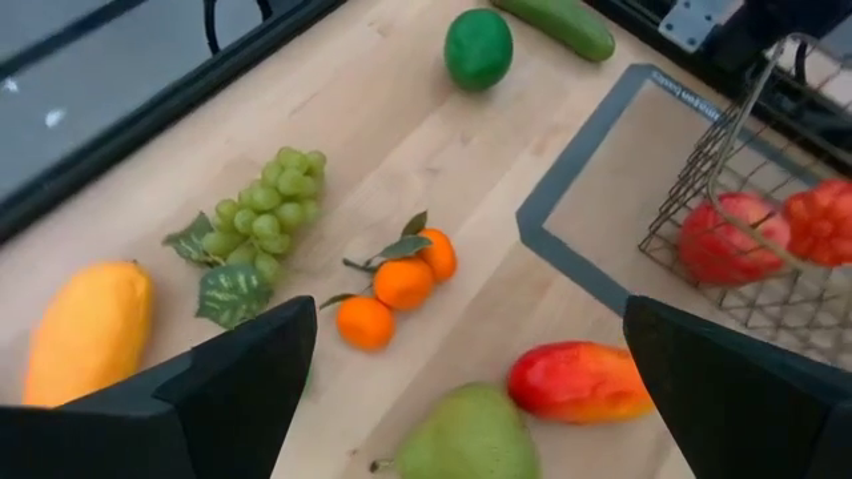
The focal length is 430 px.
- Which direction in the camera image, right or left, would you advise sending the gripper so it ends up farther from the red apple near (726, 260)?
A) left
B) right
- A
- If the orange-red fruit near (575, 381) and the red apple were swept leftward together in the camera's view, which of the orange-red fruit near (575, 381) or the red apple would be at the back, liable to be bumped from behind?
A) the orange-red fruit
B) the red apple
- B
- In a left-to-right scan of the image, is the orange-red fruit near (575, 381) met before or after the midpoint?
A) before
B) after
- B
